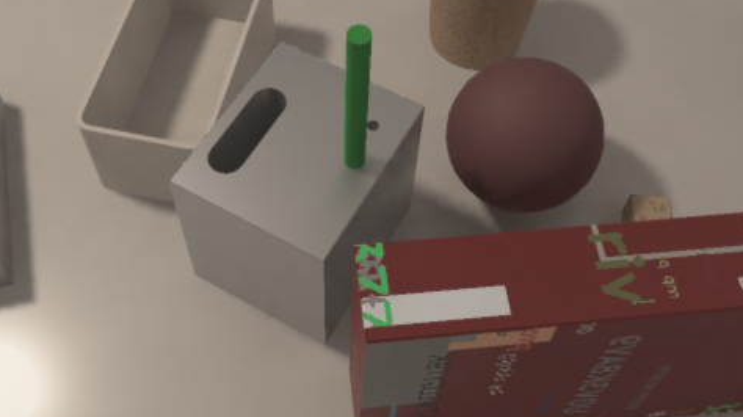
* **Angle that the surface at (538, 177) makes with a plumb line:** 25 deg
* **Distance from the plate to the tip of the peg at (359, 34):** 7.0 centimeters
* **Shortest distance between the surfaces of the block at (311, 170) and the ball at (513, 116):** 1.6 centimeters
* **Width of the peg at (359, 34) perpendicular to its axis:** 0.8 centimeters
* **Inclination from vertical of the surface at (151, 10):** 0 deg
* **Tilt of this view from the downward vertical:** 30 deg
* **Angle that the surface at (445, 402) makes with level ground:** 90 deg
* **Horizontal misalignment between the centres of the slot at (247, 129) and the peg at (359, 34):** 4.2 centimeters
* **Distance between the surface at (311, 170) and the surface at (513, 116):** 8.7 centimeters
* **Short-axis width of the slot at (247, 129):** 1.4 centimeters
